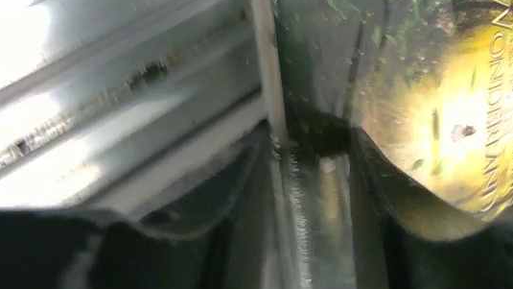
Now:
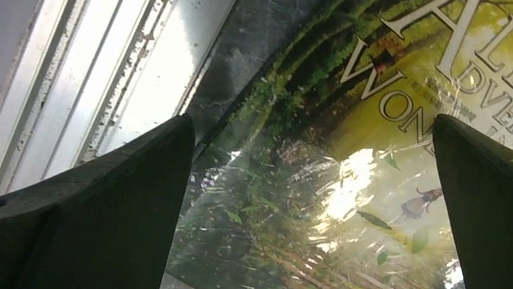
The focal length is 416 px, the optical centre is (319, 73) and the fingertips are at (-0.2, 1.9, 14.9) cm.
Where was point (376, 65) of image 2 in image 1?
[509, 8]
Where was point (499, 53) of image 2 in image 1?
out of view
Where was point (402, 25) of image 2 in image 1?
out of view
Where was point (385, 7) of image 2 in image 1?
out of view
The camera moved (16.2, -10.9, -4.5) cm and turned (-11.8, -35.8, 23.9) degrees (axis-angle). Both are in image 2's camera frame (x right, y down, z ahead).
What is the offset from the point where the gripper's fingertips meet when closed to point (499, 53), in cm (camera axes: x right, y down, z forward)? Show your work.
Same point in image 1: out of view, so can't triangulate
Depth ~ 14.4 cm
Right of the camera = (x - centre x) * depth / focal length = (499 - 319) * 14.4 / 416 = 6.2 cm
Down from the camera = (y - centre y) * depth / focal length = (53 - 73) * 14.4 / 416 = -0.7 cm
From the fingertips = (right, down, depth) - fingertips = (6.2, -0.7, 14.4) - (-0.2, 1.9, 14.9) = (6.4, -2.6, -0.5) cm
Would closing now pinch that exact spot? no
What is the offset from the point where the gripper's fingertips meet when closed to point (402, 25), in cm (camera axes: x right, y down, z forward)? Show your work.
Same point in image 1: out of view, so can't triangulate
Depth ~ 14.1 cm
Right of the camera = (x - centre x) * depth / focal length = (402 - 319) * 14.1 / 416 = 2.8 cm
Down from the camera = (y - centre y) * depth / focal length = (25 - 73) * 14.1 / 416 = -1.6 cm
From the fingertips = (right, down, depth) - fingertips = (2.8, -1.6, 14.1) - (-0.2, 1.9, 14.9) = (3.0, -3.5, -0.8) cm
Would closing now pinch that exact spot? no
